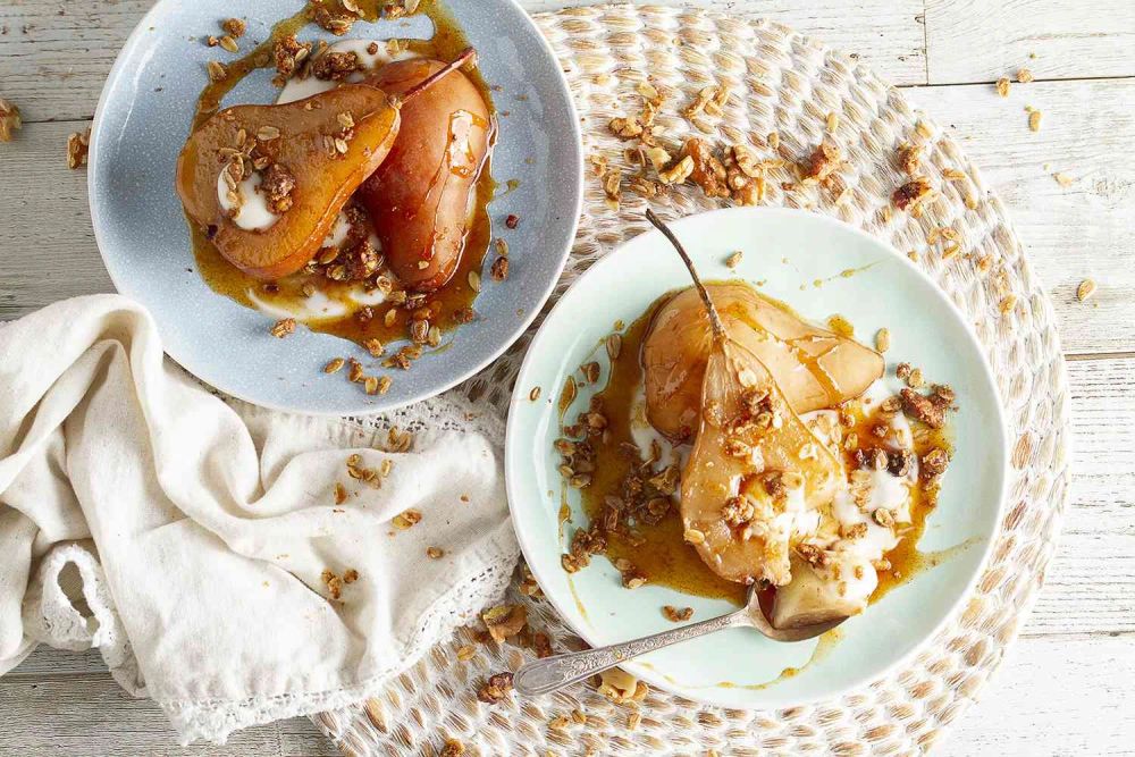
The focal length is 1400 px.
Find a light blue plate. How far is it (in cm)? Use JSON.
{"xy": [791, 283], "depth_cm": 60.9}
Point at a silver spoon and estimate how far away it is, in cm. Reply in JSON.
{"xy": [635, 647], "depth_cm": 59.1}
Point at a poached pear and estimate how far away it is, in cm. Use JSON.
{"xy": [748, 460], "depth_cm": 55.7}
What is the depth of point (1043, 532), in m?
0.65
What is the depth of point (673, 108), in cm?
63.4
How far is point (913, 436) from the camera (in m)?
0.62
